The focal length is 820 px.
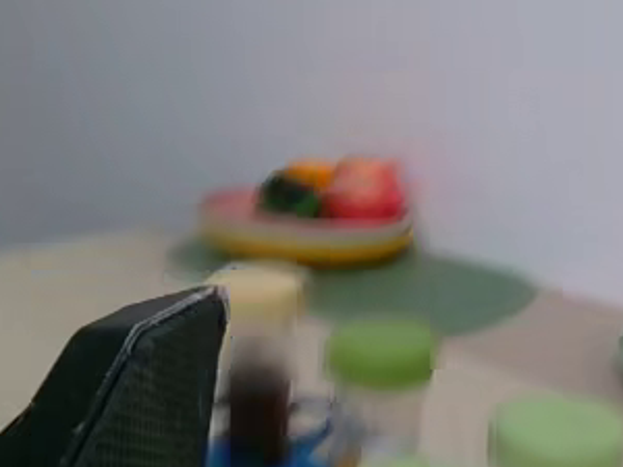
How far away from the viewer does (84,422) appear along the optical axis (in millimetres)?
69

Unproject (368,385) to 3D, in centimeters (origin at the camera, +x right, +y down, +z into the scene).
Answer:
(1.7, 4.4, 23.4)

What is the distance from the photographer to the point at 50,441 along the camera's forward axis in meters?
0.067

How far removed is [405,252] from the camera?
0.766m

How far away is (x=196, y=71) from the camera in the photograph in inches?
36.84

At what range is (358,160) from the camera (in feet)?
2.541

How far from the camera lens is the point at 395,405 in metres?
0.242

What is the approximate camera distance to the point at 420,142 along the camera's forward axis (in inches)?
29.29

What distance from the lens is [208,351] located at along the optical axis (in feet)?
0.318

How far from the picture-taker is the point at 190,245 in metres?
0.797
